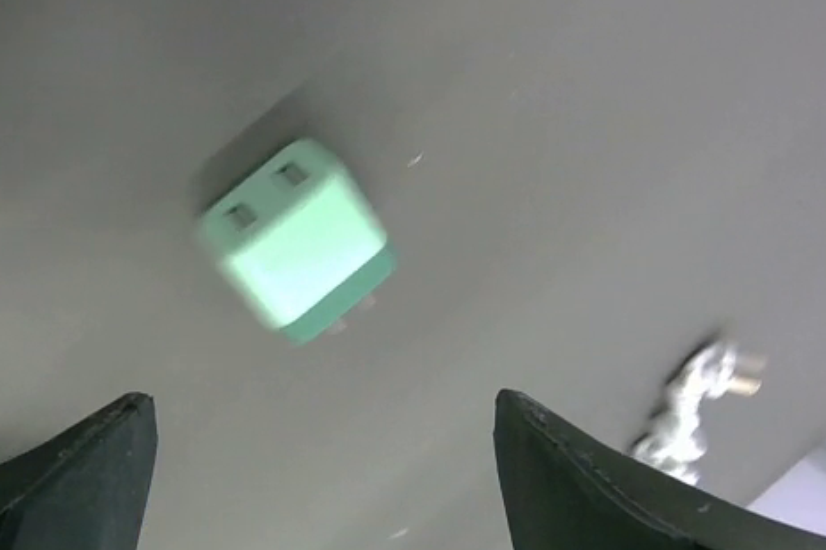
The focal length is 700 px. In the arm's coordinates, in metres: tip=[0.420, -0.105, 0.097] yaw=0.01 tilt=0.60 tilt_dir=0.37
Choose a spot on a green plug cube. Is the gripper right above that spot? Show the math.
Green plug cube: at (294, 237)
Where the gripper would land: (180, 240)
Error right in the picture ≈ 0.023 m
Error up in the picture ≈ 0.007 m
Picture right, in the arm's axes = (cos(yaw), sin(yaw)) = (cos(0.01), sin(0.01)) = (1.000, 0.010)
Picture up, in the arm's axes = (-sin(yaw), cos(yaw)) = (-0.010, 1.000)
Move = error right * picture right + error up * picture up = 0.023 * (1.000, 0.010) + 0.007 * (-0.010, 1.000) = (0.023, 0.007) m
New position = tip + move = (0.420, -0.105) + (0.023, 0.007) = (0.443, -0.098) m
Distance to move = sqrt(0.023^2 + 0.007^2) = 0.024 m
Lined up (within 0.02 m)? 0.024 >= 0.02, so no
